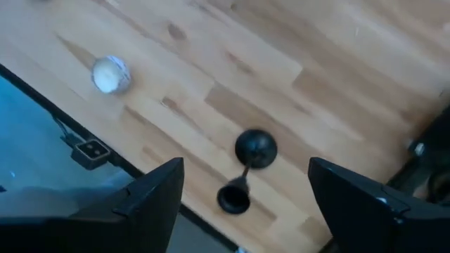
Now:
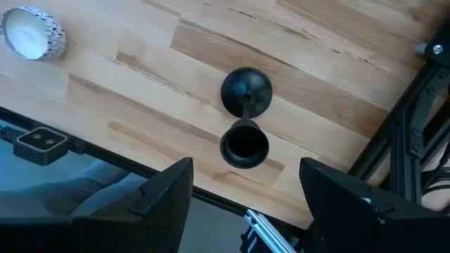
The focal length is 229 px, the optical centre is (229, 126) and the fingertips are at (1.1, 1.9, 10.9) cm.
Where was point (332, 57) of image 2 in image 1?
[331, 135]
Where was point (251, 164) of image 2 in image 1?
[236, 212]
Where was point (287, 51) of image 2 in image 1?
[294, 123]
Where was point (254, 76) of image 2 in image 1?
[263, 138]
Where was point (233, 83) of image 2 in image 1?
[247, 139]
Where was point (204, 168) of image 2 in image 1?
[208, 202]
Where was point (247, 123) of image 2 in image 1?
[240, 183]
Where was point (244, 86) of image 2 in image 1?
[254, 144]
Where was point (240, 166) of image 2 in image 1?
[229, 212]
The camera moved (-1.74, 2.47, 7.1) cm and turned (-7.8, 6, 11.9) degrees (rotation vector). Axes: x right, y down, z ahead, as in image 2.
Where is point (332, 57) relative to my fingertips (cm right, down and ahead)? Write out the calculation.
Same point in image 1: (331, 135)
Lens distortion: small
Corrected for the turn = (331, 135) rotated by (7.8, -6, -11.9) degrees = (301, 86)
Disparity in x = 301 - 332 = -31 px
Pixels from centre = 301 - 229 = 72 px
Depth = (focal length * move right - pixels from centre * move ahead) / disparity = (229 * (-1.74) - 72 * 7.1) / (-31) = (-398.46 - 511.2) / (-31) = -909.66 / (-31) = 29.3 cm
Right of the camera: about 13.4 cm
Down from the camera: about -8.9 cm
From the fingertips = (right, down, depth) - fingertips = (13.4, -8.9, 29.3) - (1.1, 1.9, 10.9) = (12.3, -10.8, 18.4) cm
If I closed now, would that point be between the fingertips? no
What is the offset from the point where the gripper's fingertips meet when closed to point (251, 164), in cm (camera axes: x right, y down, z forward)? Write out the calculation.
Same point in image 1: (236, 212)
Lens distortion: small
Corrected for the turn = (236, 212) rotated by (7.8, -6, -11.9) degrees = (226, 177)
Disparity in x = 226 - 251 = -25 px
Pixels from centre = 226 - 229 = -3 px
Depth = (focal length * move right - pixels from centre * move ahead) / disparity = (229 * (-1.74) - (-3) * 7.1) / (-25) = (-398.46 - (-21.3)) / (-25) = -377.16 / (-25) = 15.1 cm
Right of the camera = (x - centre x) * depth / focal length = (251 - 229) * 15.1 / 229 = 1.5 cm
Down from the camera = (y - centre y) * depth / focal length = (164 - 126) * 15.1 / 229 = 2.5 cm
From the fingertips = (right, down, depth) - fingertips = (1.5, 2.5, 15.1) - (1.1, 1.9, 10.9) = (0.4, 0.6, 4.2) cm
If I closed now, would that point be between the fingertips? no
